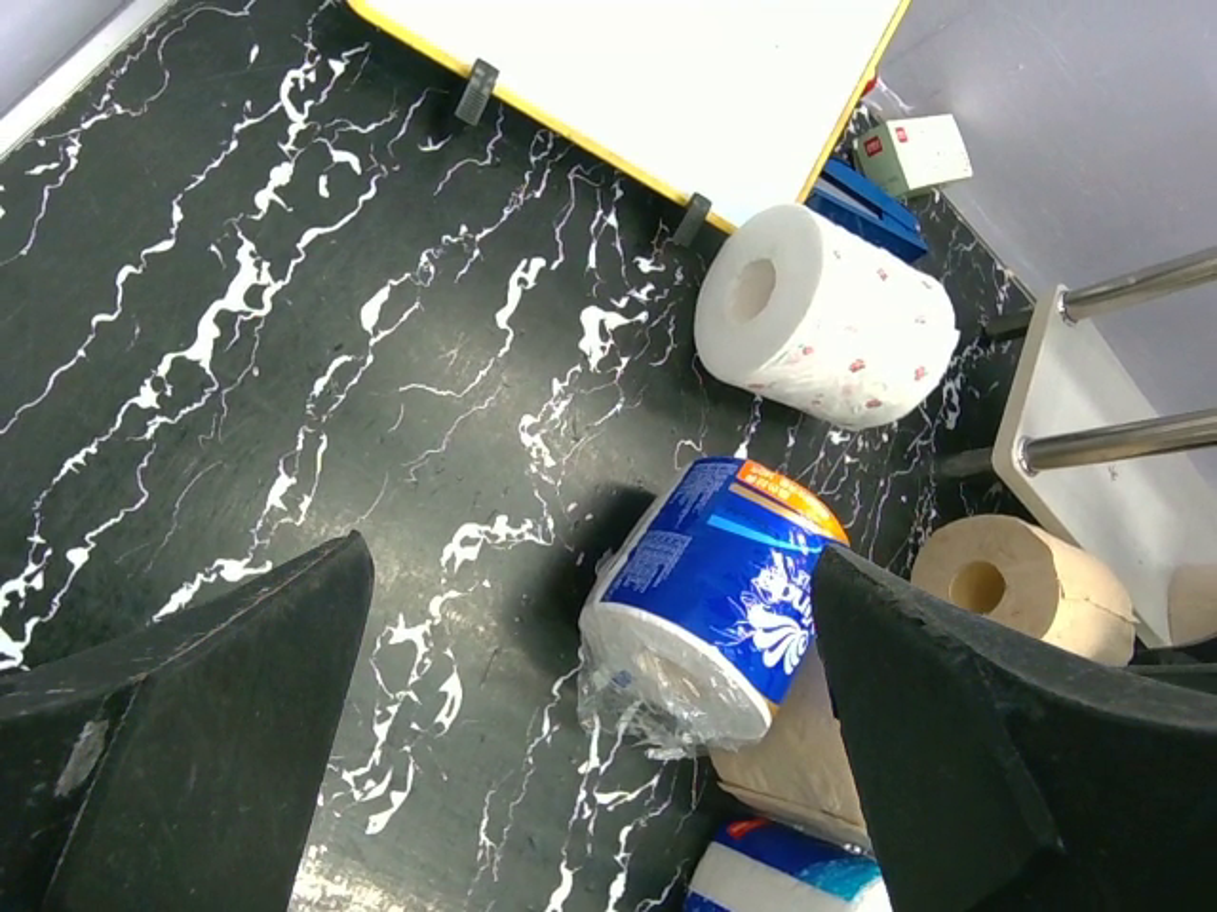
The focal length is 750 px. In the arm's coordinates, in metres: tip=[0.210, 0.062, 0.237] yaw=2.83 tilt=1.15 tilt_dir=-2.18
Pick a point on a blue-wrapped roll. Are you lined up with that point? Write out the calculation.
Blue-wrapped roll: at (714, 589)
Spot straight below the gripper: (316, 581)
Offset right in the image ≈ 0.149 m
Offset up in the image ≈ -0.002 m
Image right, in the arm's axes = (cos(yaw), sin(yaw)) = (cos(2.83), sin(2.83)) = (-0.952, 0.307)
Image up, in the arm's axes = (-sin(yaw), cos(yaw)) = (-0.307, -0.952)
Move = offset right * image right + offset up * image up = 0.149 * (-0.952, 0.307) + (-0.002) * (-0.307, -0.952) = (-0.141, 0.048) m
Goal = tip + move = (0.210, 0.062) + (-0.141, 0.048) = (0.069, 0.110) m
Length of the move = sqrt((-0.141)^2 + 0.048^2) = 0.149 m
Lined up (within 0.02 m)? 0.149 >= 0.02, so no
